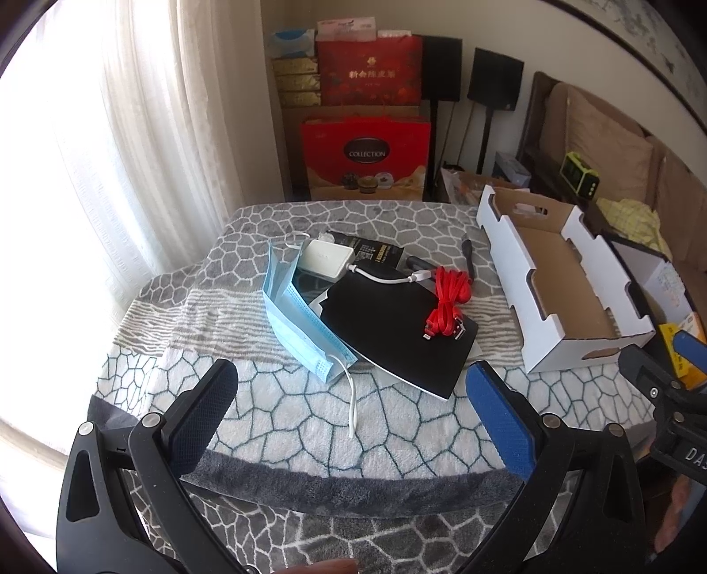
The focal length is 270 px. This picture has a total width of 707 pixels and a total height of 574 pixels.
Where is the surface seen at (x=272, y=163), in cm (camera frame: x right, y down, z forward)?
(-18.3, -28.5, 57.8)

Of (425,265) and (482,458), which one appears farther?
(425,265)

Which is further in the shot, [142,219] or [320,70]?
[320,70]

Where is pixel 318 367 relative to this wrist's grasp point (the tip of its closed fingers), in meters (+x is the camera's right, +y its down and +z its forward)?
(-0.027, 0.035, 0.093)

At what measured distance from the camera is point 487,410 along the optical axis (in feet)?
0.266

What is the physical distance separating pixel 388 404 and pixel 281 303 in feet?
0.414

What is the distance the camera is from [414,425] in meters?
0.197

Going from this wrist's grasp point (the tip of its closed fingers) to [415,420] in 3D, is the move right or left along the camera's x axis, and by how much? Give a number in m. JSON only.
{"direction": "right", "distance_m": 0.053}

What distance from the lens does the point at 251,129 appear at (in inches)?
18.86

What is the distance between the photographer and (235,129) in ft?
1.400

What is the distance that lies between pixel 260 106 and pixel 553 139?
105.4 cm

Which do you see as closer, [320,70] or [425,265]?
[425,265]

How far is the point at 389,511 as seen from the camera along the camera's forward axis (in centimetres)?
14.8

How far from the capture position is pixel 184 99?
0.932ft

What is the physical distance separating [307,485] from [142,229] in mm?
473

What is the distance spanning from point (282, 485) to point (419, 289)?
0.221 metres

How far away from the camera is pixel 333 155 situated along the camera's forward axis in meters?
0.663

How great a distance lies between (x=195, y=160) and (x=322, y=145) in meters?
0.366

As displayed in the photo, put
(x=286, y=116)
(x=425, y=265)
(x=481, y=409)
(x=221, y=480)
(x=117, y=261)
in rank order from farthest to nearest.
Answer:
(x=286, y=116), (x=117, y=261), (x=425, y=265), (x=221, y=480), (x=481, y=409)

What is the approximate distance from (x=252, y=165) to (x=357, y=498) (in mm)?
612

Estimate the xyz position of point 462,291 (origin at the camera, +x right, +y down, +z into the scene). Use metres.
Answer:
(0.107, 0.006, 0.248)

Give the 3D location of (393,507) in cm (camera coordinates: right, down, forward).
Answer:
(3.2, 16.3, 15.0)

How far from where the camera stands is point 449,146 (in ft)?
3.281

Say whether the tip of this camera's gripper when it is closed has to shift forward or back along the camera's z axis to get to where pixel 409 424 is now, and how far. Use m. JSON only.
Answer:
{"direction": "forward", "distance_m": 0.067}

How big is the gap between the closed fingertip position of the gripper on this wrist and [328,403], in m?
0.108

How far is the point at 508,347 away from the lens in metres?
0.240

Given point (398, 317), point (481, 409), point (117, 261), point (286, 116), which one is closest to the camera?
point (481, 409)
